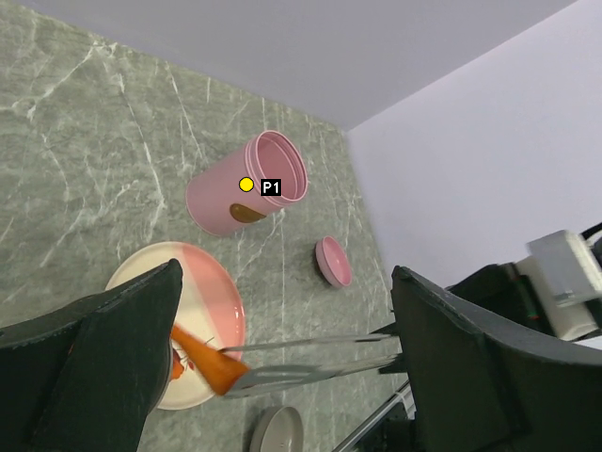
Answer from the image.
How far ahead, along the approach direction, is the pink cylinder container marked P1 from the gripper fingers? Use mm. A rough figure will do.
approximately 270 mm
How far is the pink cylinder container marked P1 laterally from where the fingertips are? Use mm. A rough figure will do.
67 mm left
